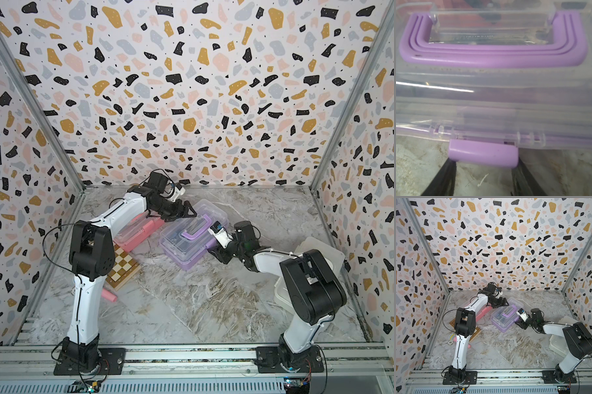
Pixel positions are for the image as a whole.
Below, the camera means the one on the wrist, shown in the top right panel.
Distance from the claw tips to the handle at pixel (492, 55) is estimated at 8 cm.
